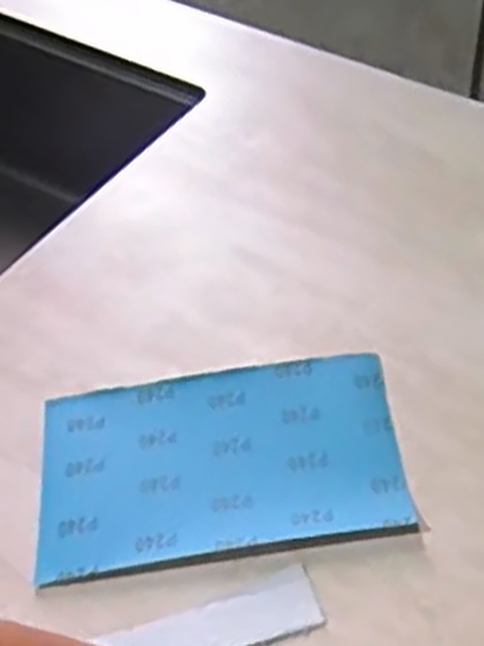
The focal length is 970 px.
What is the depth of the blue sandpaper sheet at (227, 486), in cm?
62.6
